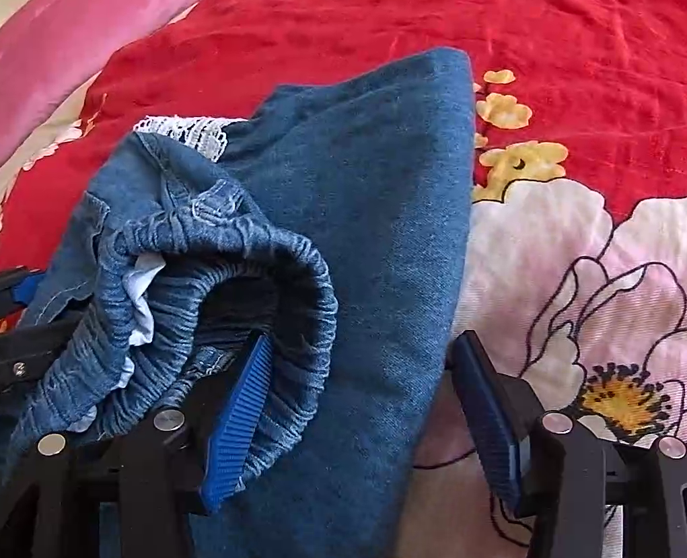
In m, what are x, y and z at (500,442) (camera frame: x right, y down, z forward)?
(0.031, 0.034, 0.075)

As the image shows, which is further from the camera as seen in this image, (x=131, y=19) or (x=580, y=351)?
(x=131, y=19)

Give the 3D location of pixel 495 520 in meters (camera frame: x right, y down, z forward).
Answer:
(0.036, 0.060, 0.084)

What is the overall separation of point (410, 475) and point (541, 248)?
7.3cm

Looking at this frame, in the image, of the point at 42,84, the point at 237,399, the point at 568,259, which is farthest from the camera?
the point at 42,84

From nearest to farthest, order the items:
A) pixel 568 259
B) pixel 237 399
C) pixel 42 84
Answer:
pixel 237 399
pixel 568 259
pixel 42 84

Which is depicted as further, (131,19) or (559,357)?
(131,19)

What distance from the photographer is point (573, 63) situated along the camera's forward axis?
0.162m

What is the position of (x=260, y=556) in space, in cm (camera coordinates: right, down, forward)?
(-2.1, 7.0, 8.6)

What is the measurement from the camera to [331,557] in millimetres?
85

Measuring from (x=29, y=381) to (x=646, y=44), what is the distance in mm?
319

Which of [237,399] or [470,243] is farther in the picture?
[470,243]

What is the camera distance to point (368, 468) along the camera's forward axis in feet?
0.304

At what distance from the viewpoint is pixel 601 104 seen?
0.464ft

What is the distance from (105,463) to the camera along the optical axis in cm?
6.8

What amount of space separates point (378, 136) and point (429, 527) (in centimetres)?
11.5

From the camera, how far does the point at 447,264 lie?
0.107 metres

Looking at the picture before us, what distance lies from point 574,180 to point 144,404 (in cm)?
14.8

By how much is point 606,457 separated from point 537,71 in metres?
0.176

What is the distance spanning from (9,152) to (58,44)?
0.720 feet

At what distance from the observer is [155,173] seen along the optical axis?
15.8 centimetres

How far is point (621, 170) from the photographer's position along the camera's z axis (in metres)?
0.116

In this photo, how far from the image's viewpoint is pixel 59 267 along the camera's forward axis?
0.152 metres
